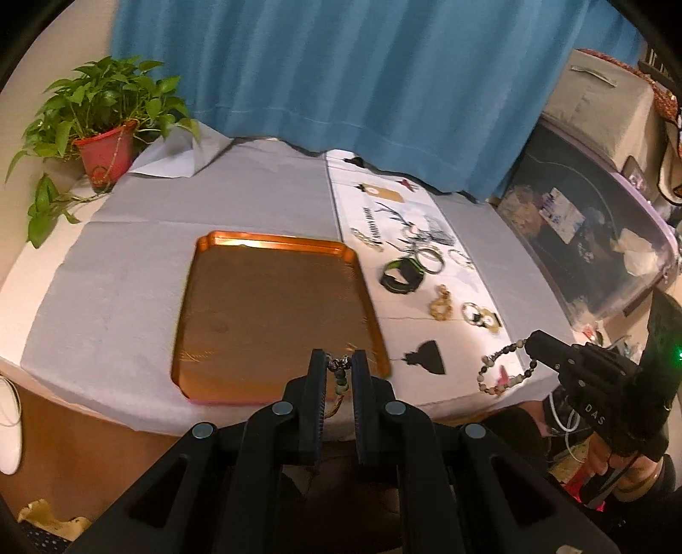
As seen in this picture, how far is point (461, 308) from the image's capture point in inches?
17.40

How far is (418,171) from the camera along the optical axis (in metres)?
0.72

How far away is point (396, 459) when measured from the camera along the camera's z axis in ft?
0.20

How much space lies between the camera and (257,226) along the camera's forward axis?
0.43 metres

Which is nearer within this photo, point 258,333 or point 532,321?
point 258,333

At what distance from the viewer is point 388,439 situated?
0.07 metres

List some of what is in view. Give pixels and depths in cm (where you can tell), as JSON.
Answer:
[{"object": "blue curtain", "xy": [362, 85], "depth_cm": 54.9}, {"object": "potted plant", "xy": [102, 128]}]

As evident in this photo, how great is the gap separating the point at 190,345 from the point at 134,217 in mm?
296

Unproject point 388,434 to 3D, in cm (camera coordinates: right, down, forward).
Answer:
(1.5, 4.4, 7.0)

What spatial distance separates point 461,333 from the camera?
1.317ft

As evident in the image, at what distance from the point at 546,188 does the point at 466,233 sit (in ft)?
1.26

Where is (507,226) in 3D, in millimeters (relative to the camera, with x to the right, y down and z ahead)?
(632, -238, 820)

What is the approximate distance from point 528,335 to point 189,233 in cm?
69.0

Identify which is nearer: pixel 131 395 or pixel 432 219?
pixel 131 395

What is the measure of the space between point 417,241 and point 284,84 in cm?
53.3

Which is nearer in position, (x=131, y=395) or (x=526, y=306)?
(x=131, y=395)

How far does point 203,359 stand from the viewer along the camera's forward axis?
263 millimetres

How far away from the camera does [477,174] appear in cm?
74.4
